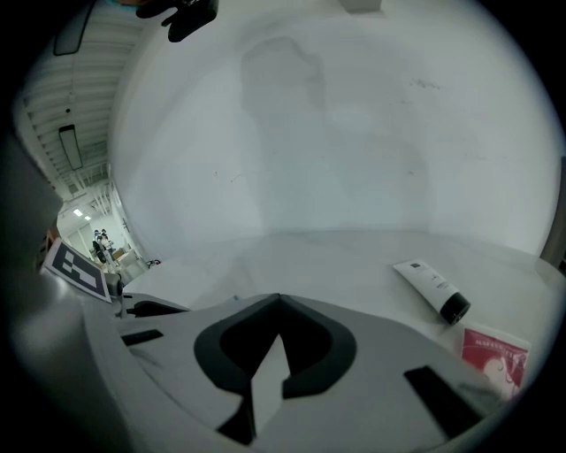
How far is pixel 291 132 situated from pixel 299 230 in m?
0.236

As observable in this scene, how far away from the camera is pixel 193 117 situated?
1.016 feet

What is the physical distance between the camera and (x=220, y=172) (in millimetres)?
363

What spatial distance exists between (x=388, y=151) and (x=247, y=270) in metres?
0.367

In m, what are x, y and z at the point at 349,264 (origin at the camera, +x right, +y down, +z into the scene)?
(0.113, 0.063, 0.205)

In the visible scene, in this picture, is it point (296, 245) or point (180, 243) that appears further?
point (180, 243)

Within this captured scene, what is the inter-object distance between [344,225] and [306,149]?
0.189 metres

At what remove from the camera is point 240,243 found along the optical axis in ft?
1.237

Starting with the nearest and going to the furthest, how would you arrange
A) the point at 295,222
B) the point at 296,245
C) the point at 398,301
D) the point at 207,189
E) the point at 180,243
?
the point at 398,301
the point at 296,245
the point at 295,222
the point at 207,189
the point at 180,243

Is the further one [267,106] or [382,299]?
[267,106]

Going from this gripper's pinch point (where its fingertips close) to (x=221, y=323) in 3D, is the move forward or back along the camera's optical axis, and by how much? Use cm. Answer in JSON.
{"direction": "back", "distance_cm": 4.7}

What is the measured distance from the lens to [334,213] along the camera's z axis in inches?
11.58

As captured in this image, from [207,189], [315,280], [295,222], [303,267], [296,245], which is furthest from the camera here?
[207,189]

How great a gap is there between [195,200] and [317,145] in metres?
0.452

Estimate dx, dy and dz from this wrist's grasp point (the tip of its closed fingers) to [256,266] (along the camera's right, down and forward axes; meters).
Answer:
(-0.047, 0.029, 0.156)

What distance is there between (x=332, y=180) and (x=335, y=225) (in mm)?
103

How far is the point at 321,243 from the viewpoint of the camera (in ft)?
0.915

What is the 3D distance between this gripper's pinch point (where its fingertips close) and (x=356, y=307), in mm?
113

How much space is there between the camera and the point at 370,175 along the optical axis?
0.232 metres

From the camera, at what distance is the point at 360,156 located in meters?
0.225

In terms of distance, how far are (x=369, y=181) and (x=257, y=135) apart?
10.73 inches

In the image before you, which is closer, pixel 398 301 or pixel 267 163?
pixel 398 301

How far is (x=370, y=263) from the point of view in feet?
0.629

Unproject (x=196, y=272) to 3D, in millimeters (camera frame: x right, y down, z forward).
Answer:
(-215, 114, 291)

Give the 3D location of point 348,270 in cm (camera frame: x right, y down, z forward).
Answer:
(10.6, 7.0, 19.5)

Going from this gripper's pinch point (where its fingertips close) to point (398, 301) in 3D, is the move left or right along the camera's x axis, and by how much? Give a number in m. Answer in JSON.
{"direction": "right", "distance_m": 0.151}

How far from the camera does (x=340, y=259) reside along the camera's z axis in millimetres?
221
